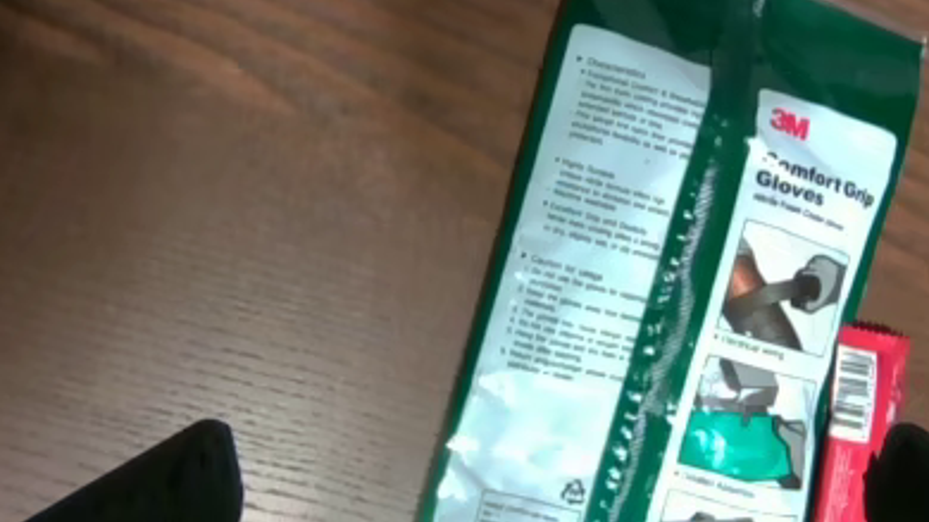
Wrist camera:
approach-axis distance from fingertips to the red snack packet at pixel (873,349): 160 millimeters.
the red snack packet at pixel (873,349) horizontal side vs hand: Right.
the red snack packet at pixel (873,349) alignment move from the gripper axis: 120 millimeters right / 107 millimeters down.
